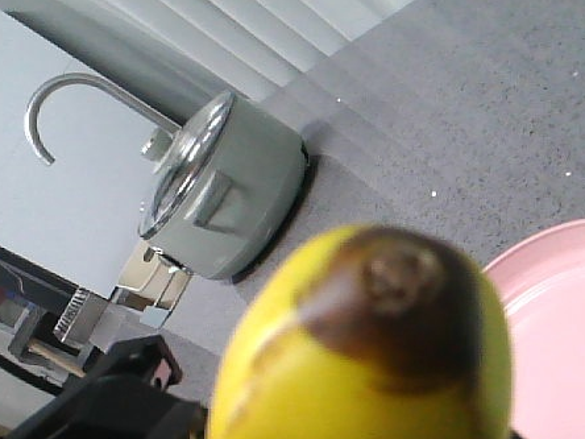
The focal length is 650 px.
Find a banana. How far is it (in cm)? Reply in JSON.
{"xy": [359, 433], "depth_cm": 6.9}
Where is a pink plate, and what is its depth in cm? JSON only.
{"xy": [575, 285], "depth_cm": 36.5}
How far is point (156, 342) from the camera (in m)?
0.219
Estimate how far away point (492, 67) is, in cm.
60.1
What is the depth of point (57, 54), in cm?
164.5
